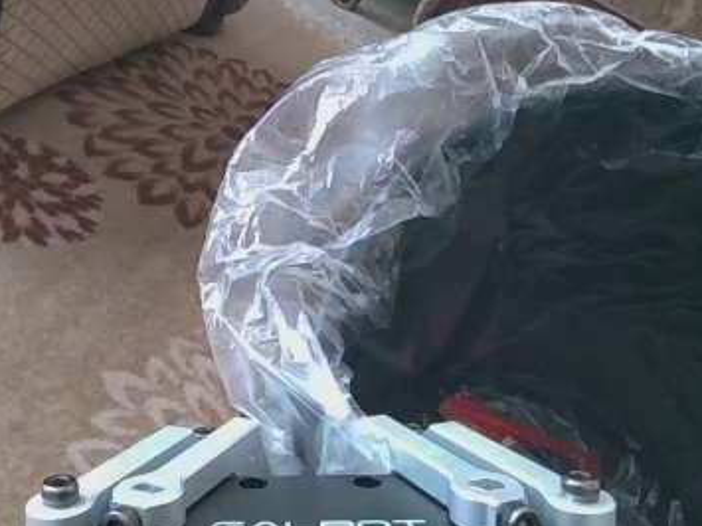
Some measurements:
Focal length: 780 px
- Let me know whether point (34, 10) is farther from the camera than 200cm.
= no
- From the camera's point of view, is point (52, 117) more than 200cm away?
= no
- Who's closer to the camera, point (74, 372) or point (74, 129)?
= point (74, 372)
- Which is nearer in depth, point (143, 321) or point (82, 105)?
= point (143, 321)
